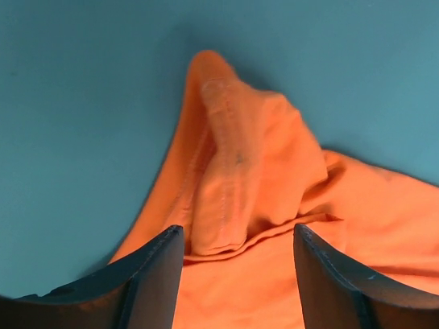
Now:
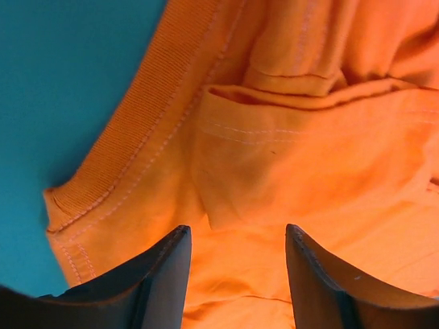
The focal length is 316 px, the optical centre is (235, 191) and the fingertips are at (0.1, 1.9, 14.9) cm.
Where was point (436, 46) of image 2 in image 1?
[332, 188]
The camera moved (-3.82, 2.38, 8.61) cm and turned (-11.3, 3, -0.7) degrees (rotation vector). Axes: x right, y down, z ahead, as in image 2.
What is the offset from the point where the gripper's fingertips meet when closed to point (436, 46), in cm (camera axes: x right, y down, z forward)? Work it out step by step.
Same point in image 1: (332, 188)
Lens distortion: small
Without the rotation = (332, 188) rotated by (11.3, -3, 0.7) degrees = (316, 126)
Parallax in x = 316 − 436 = -120 px
Pixels from centre = 316 − 235 = 81 px
Depth = (focal length × move right − pixels from centre × move ahead) / parallax = (316 × (-3.82) − 81 × 8.61) / (-120) = (-1207.12 − 697.41) / (-120) = -1904.53 / (-120) = 15.9 cm
Right of the camera ≈ 10.3 cm
Down from the camera ≈ -7.5 cm
Offset = (right, down, depth) − fingertips = (10.3, -7.5, 15.9) − (0.1, 1.9, 14.9) = (10.2, -9.4, 1.0) cm
Is that point where the fingertips would close? no
